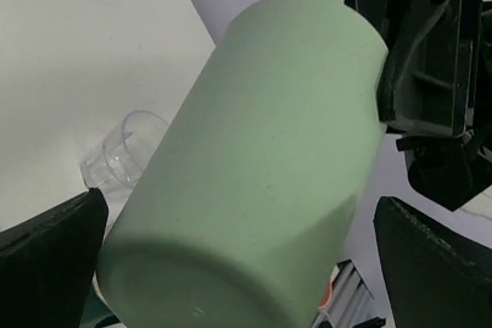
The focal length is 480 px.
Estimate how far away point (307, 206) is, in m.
0.134
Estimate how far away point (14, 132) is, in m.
0.490
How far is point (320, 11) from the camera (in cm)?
18.1
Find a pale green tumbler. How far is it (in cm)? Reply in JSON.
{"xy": [223, 248], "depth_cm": 11.8}
